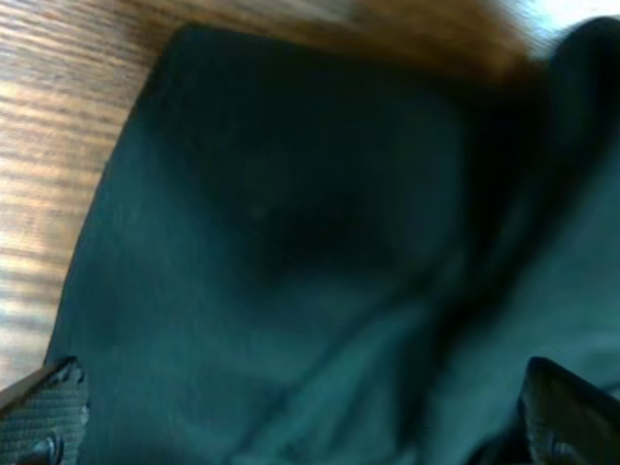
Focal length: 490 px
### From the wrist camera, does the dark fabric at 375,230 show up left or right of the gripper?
right

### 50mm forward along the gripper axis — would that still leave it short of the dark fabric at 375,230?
no

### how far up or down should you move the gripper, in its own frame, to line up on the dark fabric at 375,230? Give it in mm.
up 21mm

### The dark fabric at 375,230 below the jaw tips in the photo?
no

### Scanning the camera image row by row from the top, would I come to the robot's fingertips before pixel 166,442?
yes

